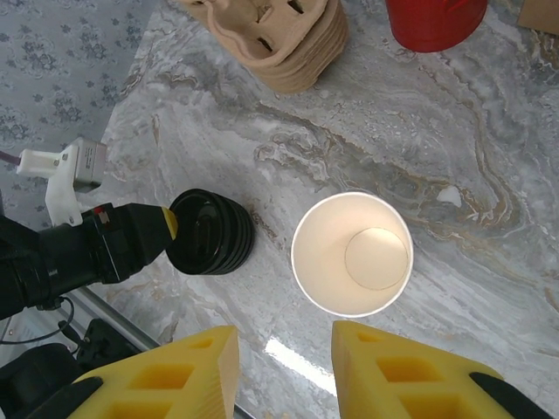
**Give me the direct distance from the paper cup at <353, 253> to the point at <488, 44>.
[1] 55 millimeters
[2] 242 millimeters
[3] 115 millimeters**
2

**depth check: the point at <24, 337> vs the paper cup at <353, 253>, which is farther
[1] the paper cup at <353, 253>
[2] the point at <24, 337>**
2

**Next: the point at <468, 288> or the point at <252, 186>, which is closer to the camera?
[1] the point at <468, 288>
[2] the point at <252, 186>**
1

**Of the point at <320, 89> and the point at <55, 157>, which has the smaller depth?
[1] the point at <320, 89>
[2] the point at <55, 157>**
2

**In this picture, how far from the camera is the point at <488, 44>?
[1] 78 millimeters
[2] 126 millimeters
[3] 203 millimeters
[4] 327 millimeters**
4

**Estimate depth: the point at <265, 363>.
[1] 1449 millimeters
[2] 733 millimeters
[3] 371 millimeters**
3

